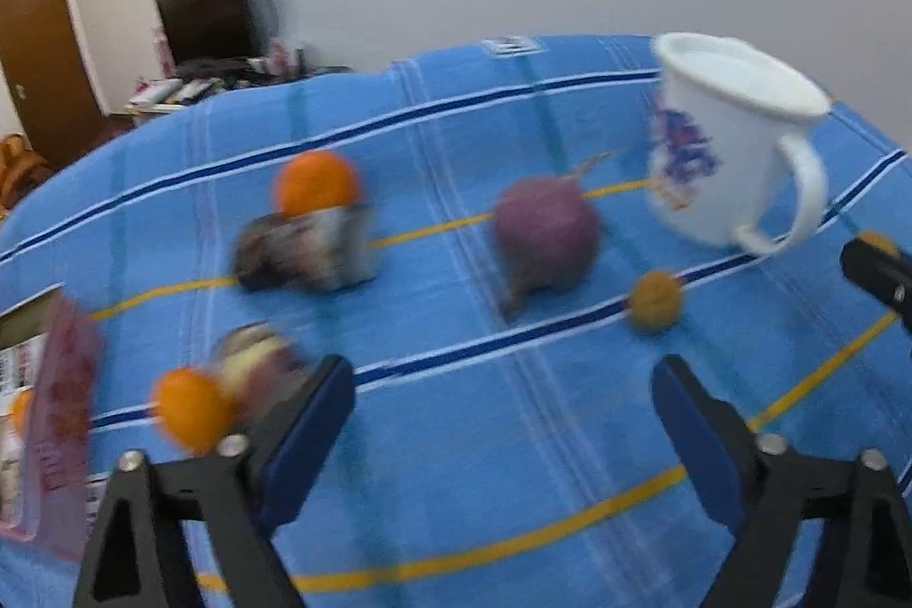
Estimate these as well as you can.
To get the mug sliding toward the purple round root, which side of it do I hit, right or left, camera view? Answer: right
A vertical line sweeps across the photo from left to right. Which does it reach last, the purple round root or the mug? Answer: the mug
